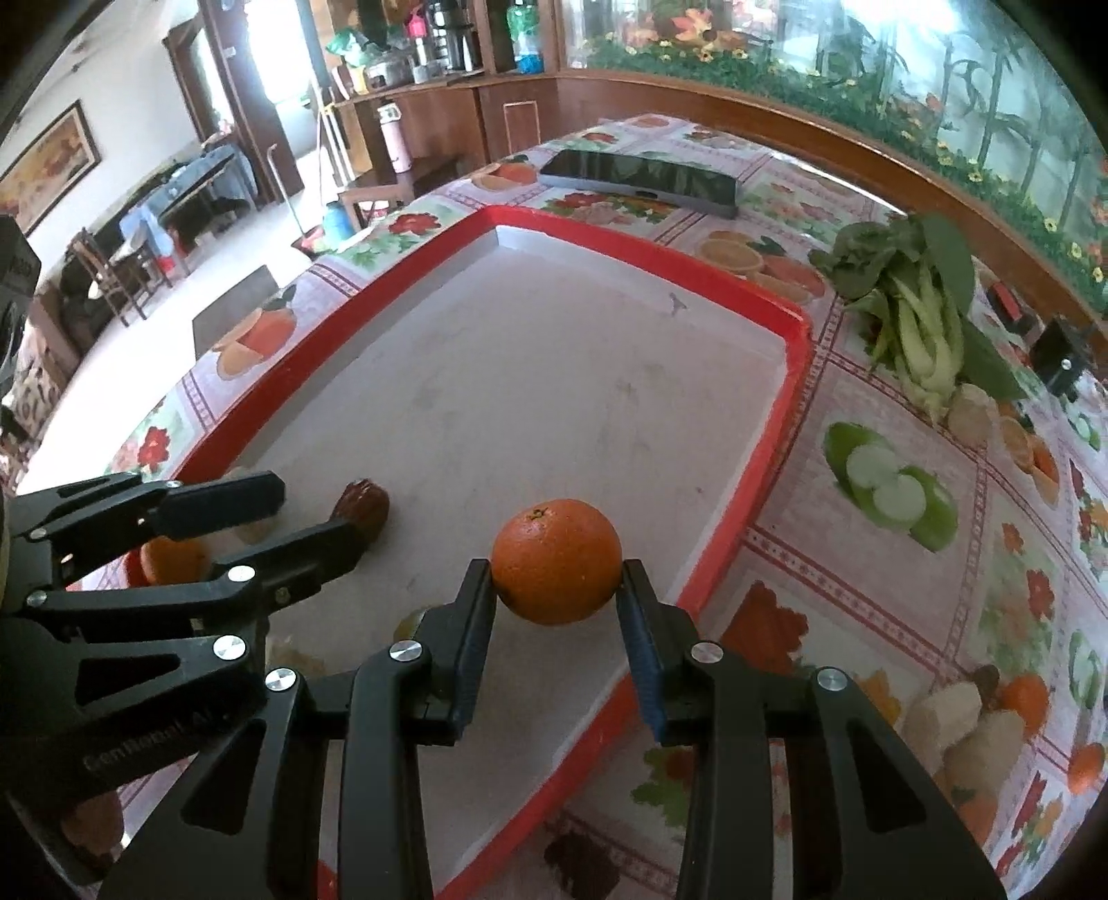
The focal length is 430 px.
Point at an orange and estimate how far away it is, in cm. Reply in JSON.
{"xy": [555, 554], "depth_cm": 10.4}
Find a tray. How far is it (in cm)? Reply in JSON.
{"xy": [532, 357], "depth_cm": 19.5}
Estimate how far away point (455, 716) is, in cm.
6.7
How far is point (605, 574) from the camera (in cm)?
10.7
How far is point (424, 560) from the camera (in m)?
0.148
